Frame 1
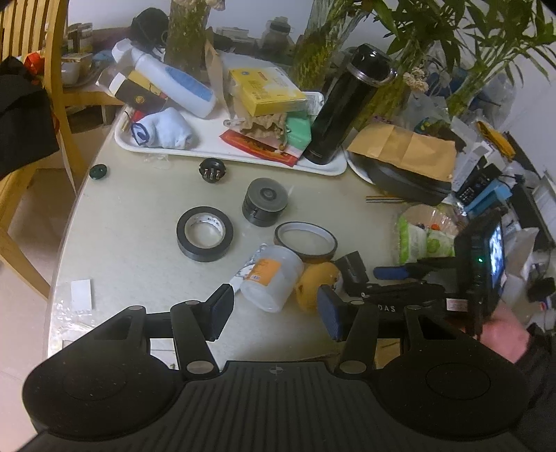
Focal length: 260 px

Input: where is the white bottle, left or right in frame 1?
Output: left
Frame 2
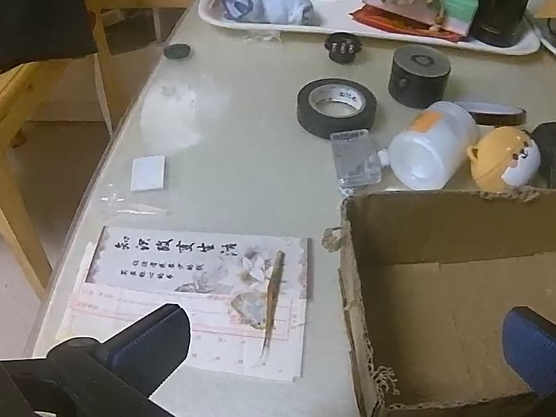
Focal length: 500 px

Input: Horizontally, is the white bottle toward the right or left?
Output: right
